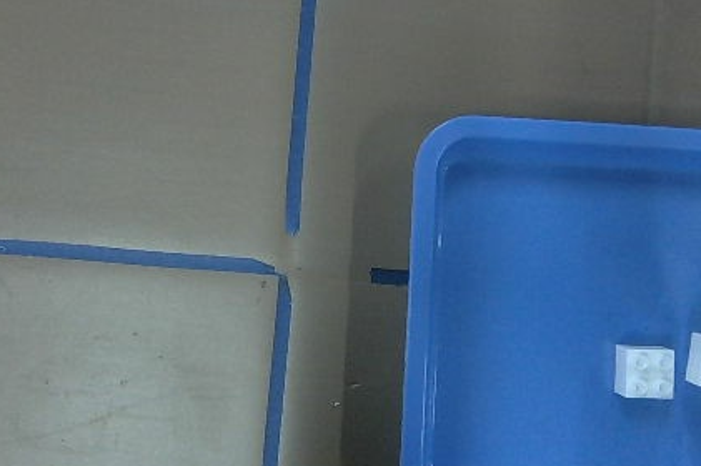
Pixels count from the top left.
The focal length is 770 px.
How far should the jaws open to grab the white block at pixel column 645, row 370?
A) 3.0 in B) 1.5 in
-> B
